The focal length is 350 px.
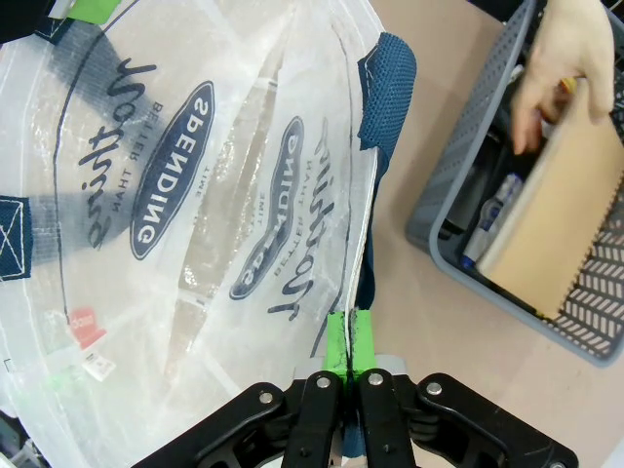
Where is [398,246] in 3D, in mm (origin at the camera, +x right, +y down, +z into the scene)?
(90, 5, 363)

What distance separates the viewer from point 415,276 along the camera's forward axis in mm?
367

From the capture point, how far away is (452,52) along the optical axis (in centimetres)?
36.0

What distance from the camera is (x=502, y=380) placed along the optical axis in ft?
1.263

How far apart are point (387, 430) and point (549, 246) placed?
11.14 inches

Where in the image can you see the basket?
[458,175]

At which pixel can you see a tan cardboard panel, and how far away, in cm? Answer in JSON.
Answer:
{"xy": [557, 224], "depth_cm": 26.8}

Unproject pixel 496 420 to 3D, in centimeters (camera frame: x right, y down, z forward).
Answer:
(4.7, 4.6, 7.3)

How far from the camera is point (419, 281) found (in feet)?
1.207

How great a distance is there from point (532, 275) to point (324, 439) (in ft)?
0.917

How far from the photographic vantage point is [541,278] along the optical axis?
0.903 ft

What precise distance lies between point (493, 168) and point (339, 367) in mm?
300

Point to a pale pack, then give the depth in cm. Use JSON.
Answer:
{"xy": [492, 207], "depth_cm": 31.2}

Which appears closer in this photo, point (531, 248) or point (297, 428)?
point (297, 428)

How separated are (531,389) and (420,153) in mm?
356

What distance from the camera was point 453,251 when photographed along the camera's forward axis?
1.095 ft

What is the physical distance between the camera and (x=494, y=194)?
321 millimetres

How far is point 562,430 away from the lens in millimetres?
403

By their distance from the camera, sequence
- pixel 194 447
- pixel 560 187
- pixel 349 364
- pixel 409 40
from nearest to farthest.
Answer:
pixel 194 447, pixel 349 364, pixel 560 187, pixel 409 40

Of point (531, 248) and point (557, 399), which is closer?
point (531, 248)
